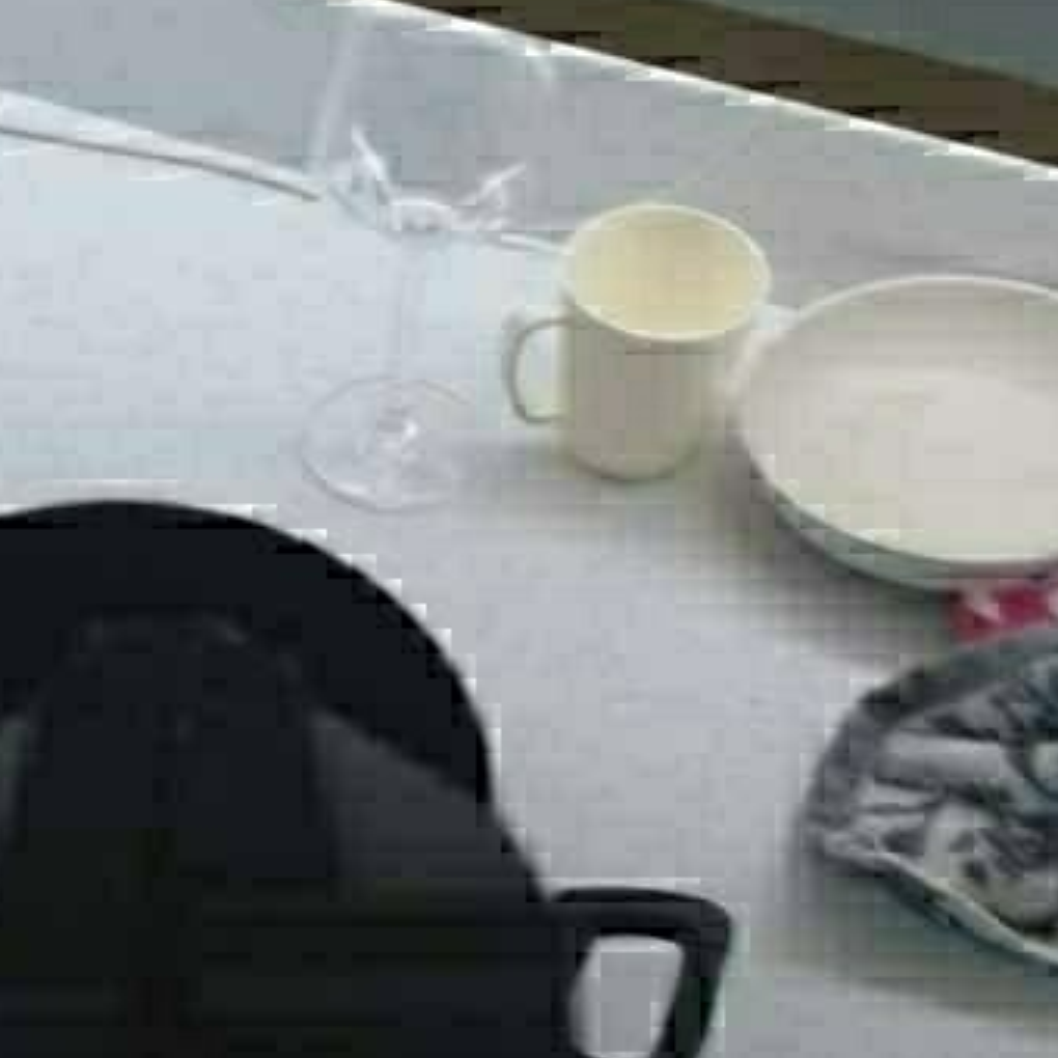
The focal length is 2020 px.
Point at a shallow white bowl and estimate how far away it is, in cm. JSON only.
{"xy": [947, 427], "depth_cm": 76.1}
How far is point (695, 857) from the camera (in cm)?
66.5
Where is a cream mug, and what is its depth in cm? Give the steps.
Position in the image: (664, 284)
Opposite edges: (573, 454), (684, 211)
Size in pixels = √((684 − 573)² + (454 − 211)²) = 267 px
Physical size ≈ 9.9 cm
Depth = focal length × physical size / size in pixels = 2020 × 9.9 / 267 = 74.9 cm
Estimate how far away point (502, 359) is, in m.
0.761
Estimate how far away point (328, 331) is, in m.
0.828
